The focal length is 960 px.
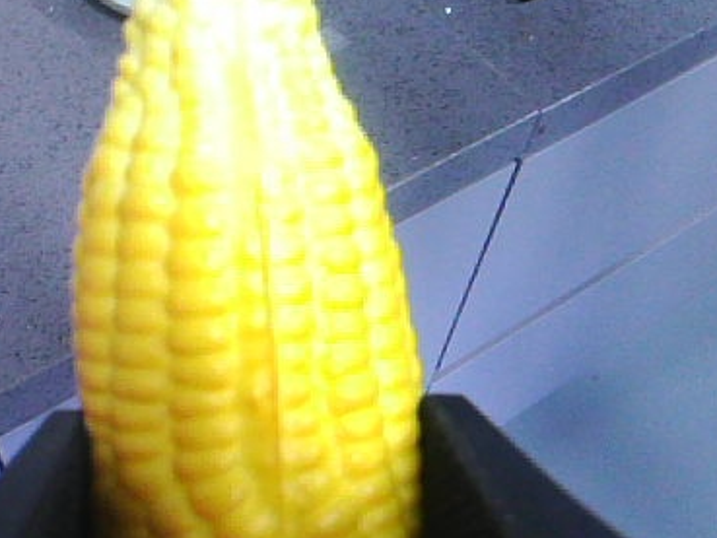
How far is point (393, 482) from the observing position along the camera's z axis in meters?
0.106

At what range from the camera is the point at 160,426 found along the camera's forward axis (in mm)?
98

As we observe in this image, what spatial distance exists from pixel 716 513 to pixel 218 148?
1476 mm

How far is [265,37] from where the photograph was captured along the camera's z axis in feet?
0.334

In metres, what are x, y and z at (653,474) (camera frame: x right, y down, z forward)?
(0.418, 0.293, 1.456)

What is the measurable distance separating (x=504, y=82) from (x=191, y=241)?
0.588 metres

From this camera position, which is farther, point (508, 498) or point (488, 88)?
point (488, 88)

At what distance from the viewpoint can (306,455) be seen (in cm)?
9.9

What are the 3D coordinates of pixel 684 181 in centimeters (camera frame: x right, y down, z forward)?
(32.2, -8.8, 100.1)

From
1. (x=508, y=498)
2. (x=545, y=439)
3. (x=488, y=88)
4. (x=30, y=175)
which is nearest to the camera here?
(x=508, y=498)

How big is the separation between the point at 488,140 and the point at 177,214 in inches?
21.61

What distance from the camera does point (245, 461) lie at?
0.317 feet

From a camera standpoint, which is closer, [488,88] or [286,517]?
[286,517]

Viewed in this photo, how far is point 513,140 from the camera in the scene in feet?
2.148

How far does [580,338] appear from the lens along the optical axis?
4.144ft

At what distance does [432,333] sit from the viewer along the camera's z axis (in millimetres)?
873

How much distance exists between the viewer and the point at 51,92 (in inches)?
23.50

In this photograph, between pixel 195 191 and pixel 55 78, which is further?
pixel 55 78

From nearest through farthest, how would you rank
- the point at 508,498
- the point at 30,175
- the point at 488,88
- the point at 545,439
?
the point at 508,498 < the point at 30,175 < the point at 488,88 < the point at 545,439

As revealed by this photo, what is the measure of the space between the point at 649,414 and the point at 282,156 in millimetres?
1491

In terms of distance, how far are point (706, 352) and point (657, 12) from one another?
969mm

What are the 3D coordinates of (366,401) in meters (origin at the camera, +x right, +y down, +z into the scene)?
(0.001, 0.014, 0.104)

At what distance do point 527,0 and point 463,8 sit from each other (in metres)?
0.050
